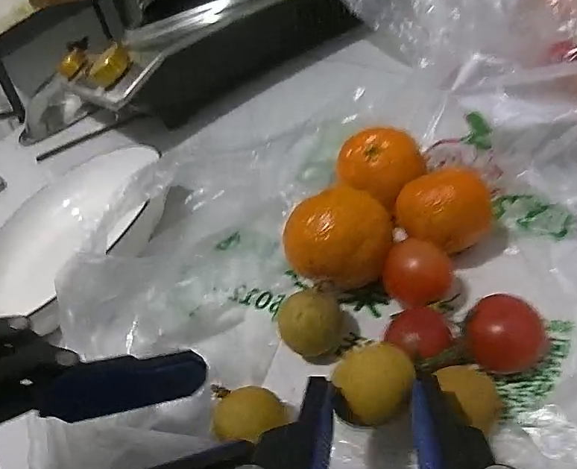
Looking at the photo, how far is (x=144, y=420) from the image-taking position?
175mm

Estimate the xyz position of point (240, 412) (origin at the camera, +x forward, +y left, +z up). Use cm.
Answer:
(14.2, 1.7, -5.7)

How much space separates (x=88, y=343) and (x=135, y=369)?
0.066 meters

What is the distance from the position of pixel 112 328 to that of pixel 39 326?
6.3 cm

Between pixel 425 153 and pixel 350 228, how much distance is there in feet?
0.263

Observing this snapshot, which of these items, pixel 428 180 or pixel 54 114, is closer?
pixel 428 180

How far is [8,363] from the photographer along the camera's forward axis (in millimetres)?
126

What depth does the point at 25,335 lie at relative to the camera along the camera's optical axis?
0.141 meters

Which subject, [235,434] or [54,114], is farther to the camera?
[54,114]

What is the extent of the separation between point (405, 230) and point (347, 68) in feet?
0.878

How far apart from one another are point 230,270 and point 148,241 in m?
0.057

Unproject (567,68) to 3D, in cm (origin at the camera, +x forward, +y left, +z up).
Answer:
(15.6, -11.2, 7.2)

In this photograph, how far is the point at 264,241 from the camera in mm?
242

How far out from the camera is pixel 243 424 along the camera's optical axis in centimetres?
13.9

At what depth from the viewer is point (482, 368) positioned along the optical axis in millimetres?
138

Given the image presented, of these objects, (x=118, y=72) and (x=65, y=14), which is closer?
(x=118, y=72)

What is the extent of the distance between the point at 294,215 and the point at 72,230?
21.5 cm

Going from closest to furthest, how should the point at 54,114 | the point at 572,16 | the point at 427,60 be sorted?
the point at 572,16 < the point at 427,60 < the point at 54,114

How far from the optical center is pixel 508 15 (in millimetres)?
250

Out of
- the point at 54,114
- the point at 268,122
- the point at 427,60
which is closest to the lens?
the point at 427,60

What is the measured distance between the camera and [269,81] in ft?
1.434

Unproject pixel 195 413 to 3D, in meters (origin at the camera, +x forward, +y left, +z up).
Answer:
(0.172, 0.039, -0.070)

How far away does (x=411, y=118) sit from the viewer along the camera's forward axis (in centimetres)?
23.4
